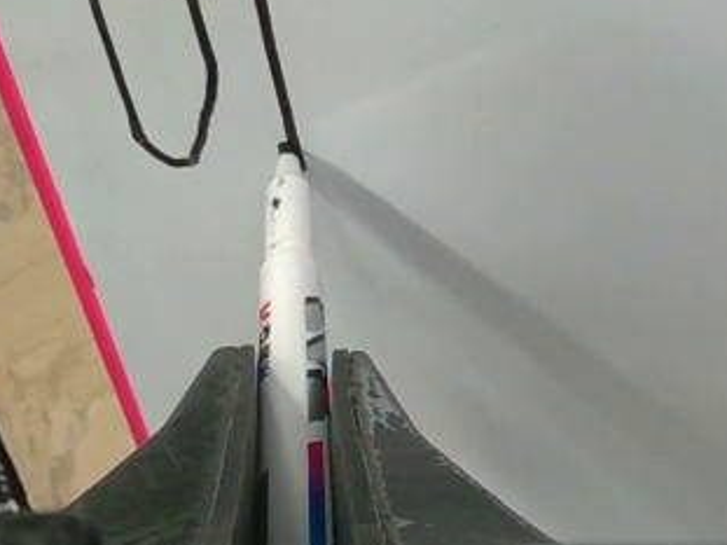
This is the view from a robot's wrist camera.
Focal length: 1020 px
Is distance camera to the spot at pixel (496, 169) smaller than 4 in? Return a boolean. False
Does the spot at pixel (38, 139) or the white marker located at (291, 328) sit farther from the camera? spot at pixel (38, 139)
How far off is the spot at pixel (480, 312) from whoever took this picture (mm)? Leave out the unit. 182
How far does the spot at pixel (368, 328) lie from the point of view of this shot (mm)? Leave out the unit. 195
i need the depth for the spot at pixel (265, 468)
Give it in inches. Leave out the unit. 3.9
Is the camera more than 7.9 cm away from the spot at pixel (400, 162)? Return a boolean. True
